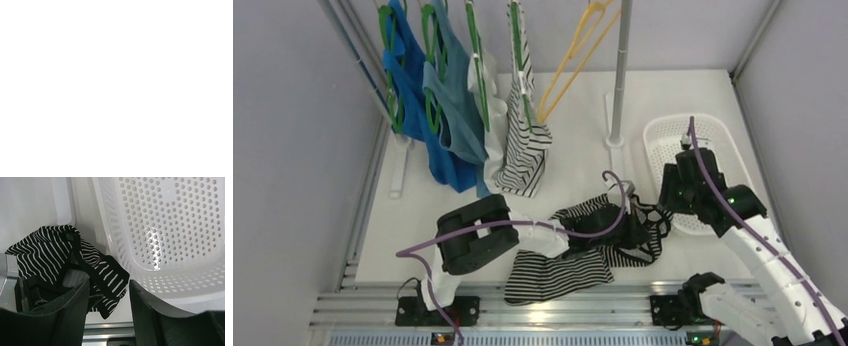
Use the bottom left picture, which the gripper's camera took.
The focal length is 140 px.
L/R offset to the basket near (169, 229) from the tips? Give it in mm.
114 right
